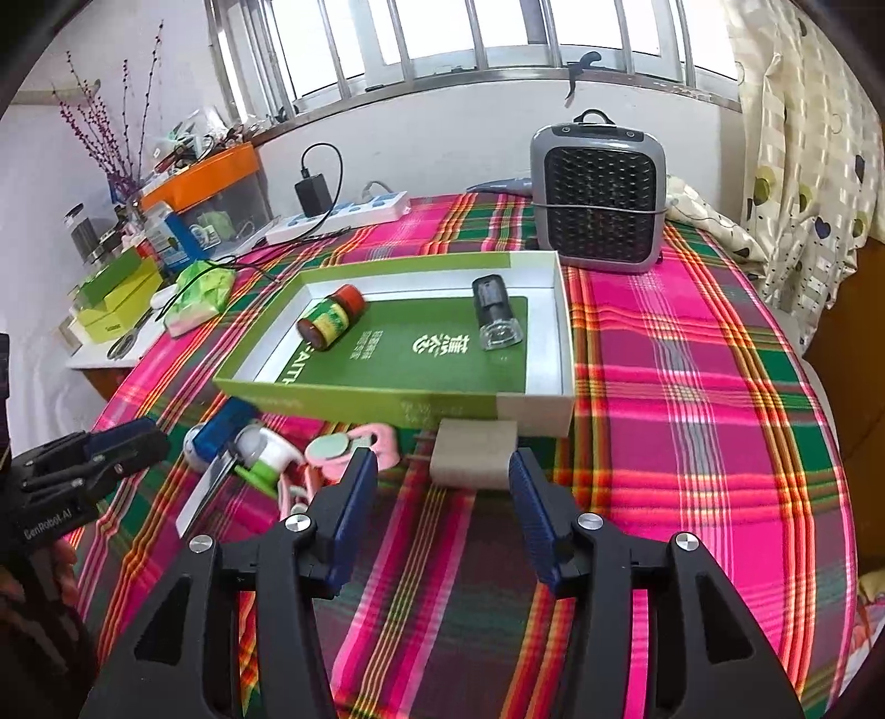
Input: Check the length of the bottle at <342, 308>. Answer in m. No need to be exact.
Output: 0.06
